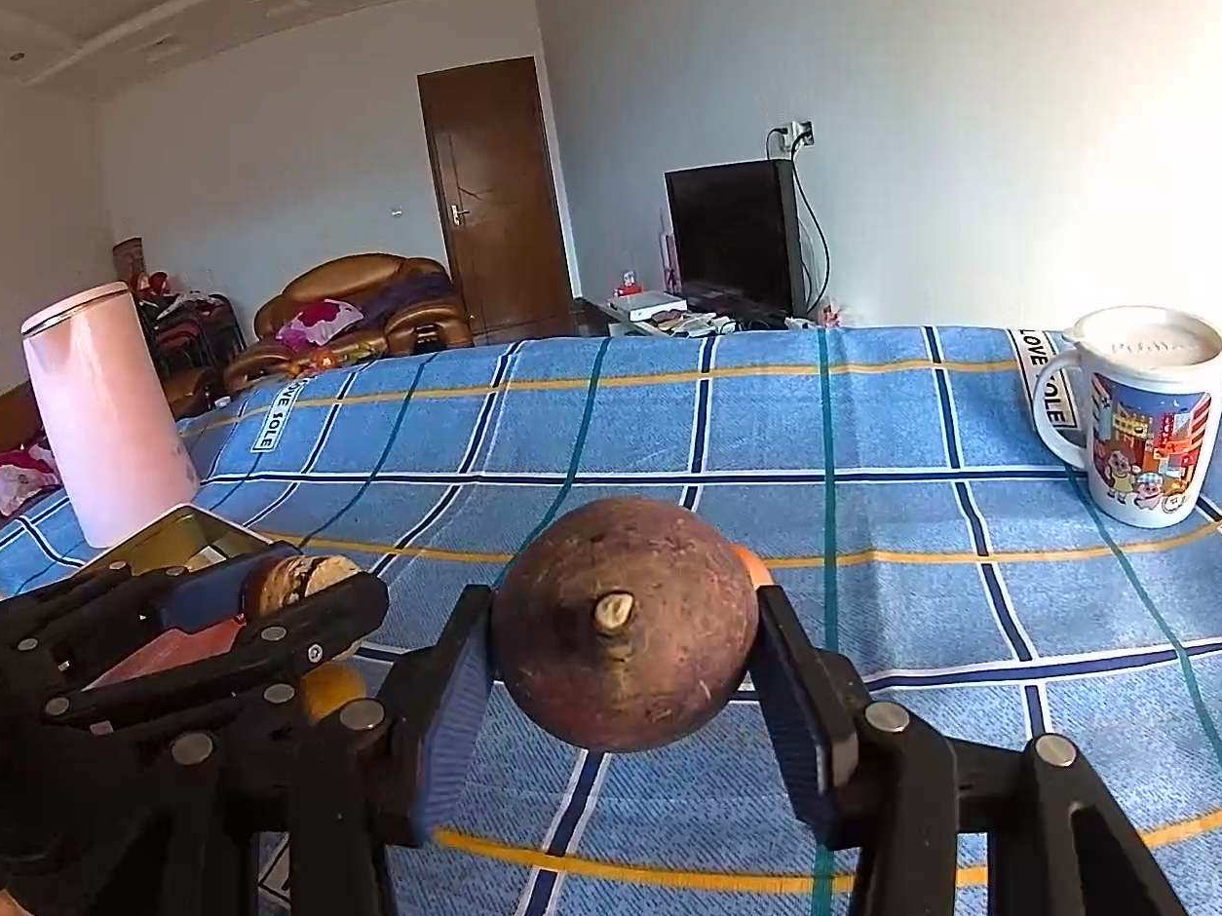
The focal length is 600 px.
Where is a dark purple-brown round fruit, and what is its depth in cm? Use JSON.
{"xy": [625, 619], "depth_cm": 8.8}
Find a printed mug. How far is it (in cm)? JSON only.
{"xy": [1128, 386], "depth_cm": 20.3}
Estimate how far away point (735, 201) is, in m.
1.66
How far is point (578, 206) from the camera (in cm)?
406.0
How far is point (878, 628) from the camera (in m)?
0.21
